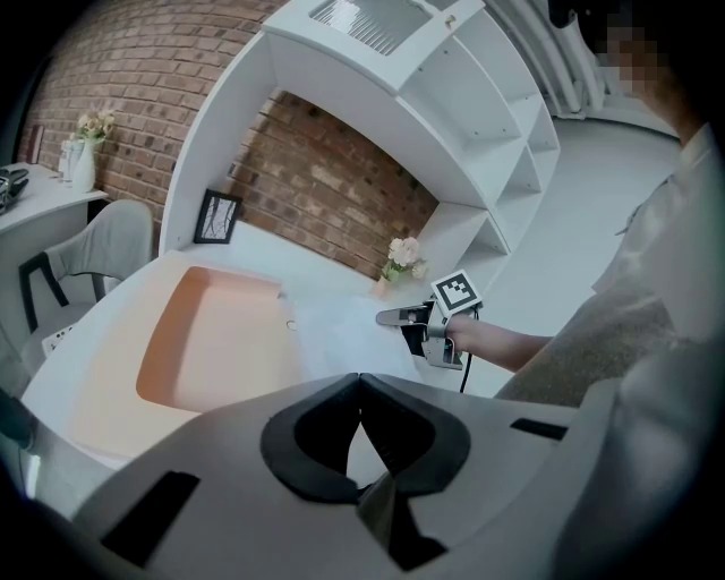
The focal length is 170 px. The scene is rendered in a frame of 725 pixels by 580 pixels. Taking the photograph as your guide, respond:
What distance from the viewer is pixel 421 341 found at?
1.014 ft

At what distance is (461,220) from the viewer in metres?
0.51

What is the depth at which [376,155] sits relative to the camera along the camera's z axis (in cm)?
54.0

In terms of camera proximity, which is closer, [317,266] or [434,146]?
[434,146]

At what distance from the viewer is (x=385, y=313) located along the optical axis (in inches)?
13.29

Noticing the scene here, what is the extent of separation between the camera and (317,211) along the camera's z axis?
1.948ft

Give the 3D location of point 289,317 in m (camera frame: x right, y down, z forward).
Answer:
(-0.156, 0.062, 0.366)

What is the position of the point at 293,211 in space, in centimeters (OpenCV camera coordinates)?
(-23.7, -28.8, 56.9)

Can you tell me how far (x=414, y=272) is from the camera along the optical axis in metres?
0.52

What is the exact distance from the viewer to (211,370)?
17.6cm

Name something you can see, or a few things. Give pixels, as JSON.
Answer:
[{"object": "sheet", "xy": [341, 341]}]

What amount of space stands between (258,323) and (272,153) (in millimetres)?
553

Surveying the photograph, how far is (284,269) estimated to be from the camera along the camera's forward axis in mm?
552

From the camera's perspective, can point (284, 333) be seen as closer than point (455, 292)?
No

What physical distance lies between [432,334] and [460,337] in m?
0.05

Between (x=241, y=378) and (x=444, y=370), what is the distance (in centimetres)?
60.4

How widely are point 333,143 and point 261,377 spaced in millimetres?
696

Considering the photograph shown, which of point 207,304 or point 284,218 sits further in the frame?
point 284,218
